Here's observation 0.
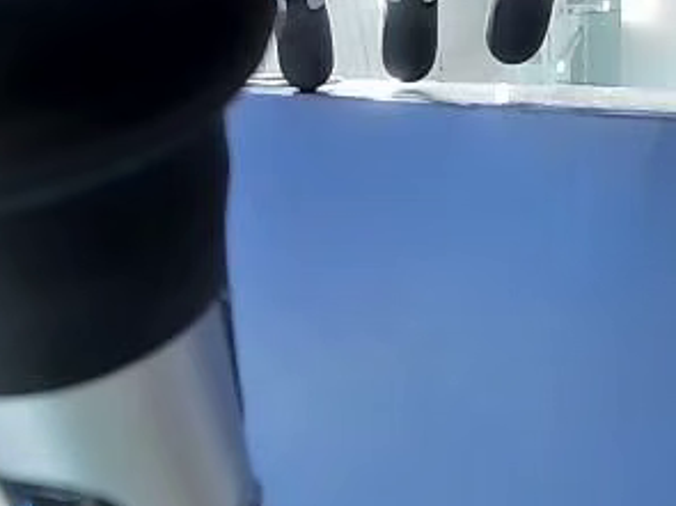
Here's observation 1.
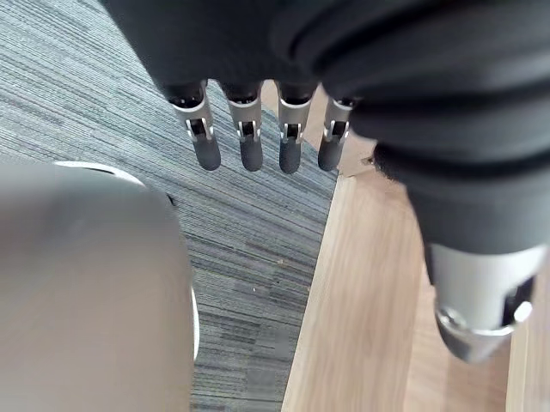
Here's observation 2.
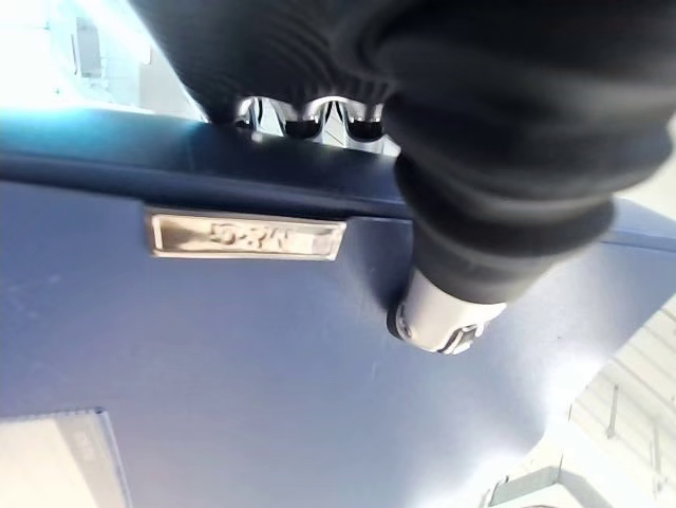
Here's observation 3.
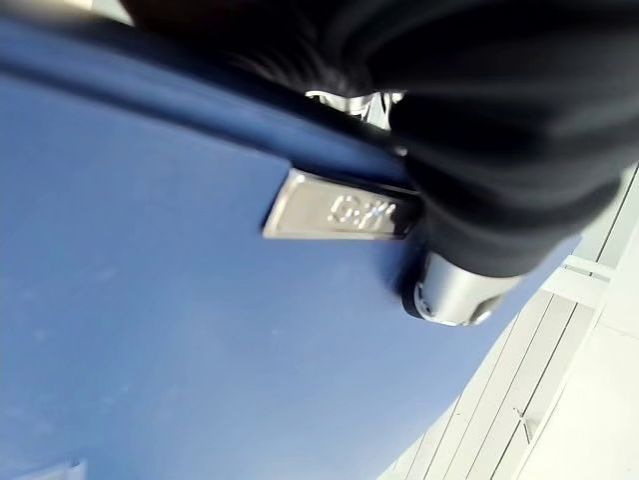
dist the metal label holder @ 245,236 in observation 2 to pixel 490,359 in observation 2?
4.8 inches
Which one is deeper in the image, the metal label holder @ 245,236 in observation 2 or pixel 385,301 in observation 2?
pixel 385,301 in observation 2
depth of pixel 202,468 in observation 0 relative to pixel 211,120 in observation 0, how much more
0.9 inches
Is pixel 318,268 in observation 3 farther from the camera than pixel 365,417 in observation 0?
no
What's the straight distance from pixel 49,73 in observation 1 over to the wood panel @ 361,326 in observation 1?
35.1 inches
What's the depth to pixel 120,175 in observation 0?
2.5 inches
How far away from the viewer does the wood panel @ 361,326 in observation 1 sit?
27.5 inches
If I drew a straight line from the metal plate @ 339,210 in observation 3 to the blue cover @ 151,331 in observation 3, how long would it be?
1.9 inches
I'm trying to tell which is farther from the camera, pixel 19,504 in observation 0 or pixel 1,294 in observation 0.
pixel 19,504 in observation 0
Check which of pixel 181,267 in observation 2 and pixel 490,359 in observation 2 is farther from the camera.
pixel 490,359 in observation 2
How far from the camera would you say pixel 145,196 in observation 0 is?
2.7 inches
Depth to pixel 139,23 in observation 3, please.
2.2 inches
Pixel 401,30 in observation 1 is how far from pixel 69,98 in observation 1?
26.1 inches
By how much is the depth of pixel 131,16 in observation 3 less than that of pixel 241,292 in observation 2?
1.3 inches
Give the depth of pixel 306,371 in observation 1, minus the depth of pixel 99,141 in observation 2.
21.9 inches
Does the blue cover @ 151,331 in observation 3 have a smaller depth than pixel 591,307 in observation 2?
yes
